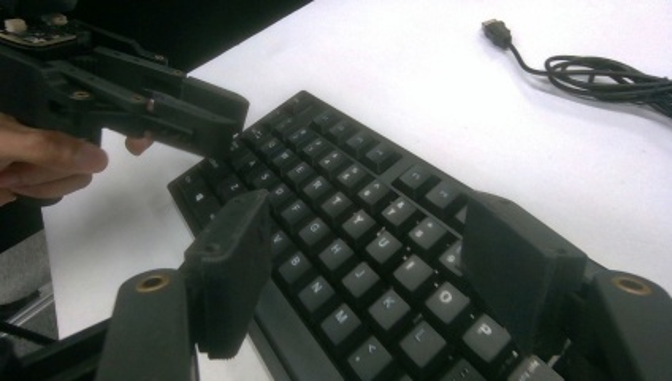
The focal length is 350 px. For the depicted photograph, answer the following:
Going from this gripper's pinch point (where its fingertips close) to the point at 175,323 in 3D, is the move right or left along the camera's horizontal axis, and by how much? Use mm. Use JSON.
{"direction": "left", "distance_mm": 35}

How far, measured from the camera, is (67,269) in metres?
0.237

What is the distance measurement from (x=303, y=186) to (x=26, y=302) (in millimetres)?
1355

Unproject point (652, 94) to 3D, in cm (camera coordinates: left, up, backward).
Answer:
(-18.1, 5.6, -19.5)

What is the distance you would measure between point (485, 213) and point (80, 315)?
0.240 m

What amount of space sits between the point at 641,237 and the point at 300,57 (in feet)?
1.008

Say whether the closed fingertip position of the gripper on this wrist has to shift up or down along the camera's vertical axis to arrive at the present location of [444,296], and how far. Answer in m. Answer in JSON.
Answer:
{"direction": "down", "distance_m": 0.035}

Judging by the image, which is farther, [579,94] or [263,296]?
[579,94]

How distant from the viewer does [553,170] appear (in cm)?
19.3

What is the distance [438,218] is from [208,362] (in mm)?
135

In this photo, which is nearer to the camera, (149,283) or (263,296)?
(149,283)

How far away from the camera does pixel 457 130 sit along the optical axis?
0.759ft

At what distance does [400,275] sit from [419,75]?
0.629 feet

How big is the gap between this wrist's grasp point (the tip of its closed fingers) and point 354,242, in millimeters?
61

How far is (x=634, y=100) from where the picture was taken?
203 millimetres

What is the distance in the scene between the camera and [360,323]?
144 millimetres

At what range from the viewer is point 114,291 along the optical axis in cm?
21.4

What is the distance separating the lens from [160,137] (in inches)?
7.16

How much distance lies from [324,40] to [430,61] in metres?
0.128

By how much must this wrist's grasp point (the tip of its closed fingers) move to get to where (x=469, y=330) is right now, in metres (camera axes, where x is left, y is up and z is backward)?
(-0.042, -0.045, -0.018)

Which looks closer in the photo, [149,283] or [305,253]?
[149,283]

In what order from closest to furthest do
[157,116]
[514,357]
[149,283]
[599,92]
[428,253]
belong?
[149,283] → [514,357] → [428,253] → [157,116] → [599,92]

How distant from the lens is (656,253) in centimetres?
15.2

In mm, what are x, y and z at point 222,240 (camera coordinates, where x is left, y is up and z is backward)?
(24, -10, -73)

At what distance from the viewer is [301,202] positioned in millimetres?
195

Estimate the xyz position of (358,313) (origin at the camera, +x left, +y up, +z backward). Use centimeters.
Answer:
(-1.1, -5.3, -14.9)

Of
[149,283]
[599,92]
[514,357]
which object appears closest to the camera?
[149,283]
